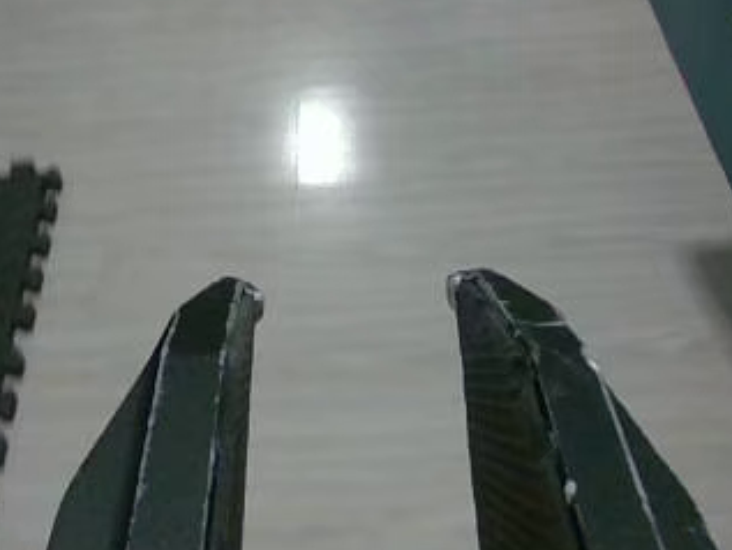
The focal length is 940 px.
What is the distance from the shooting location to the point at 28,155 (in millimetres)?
1214

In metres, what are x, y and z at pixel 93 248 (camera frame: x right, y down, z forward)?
(-0.326, -0.032, 1.112)

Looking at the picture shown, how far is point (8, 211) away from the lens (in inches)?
45.30

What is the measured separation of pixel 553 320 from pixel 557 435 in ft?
0.05

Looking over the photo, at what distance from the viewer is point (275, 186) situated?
115.7 cm

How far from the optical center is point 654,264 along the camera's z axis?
1.05m

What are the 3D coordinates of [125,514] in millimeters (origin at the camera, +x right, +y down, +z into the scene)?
(-18, 18, 73)

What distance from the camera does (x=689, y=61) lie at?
3.944 feet

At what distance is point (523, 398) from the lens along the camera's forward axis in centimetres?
8.6

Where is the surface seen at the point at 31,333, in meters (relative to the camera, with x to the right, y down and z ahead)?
(-0.375, 0.066, 1.042)

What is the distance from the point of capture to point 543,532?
0.08 metres

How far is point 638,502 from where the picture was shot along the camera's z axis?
0.249 feet

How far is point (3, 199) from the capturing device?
1.16 meters
